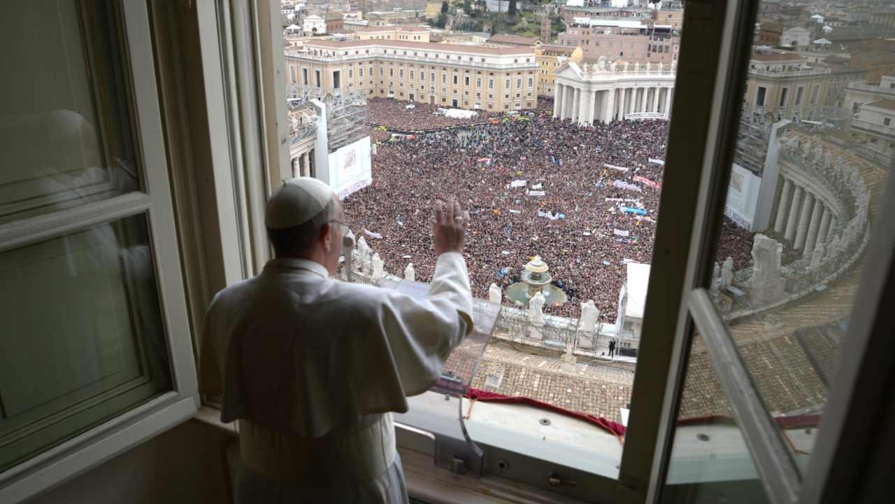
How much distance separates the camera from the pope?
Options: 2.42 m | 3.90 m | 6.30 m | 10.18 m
2.42 m
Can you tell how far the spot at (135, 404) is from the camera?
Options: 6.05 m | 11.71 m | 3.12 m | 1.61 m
3.12 m
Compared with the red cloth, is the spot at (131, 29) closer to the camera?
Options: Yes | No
Yes
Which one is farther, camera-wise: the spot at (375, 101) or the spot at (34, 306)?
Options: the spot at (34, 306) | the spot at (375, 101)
the spot at (375, 101)
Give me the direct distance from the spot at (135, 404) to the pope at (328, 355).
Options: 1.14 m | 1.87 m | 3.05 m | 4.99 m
1.14 m
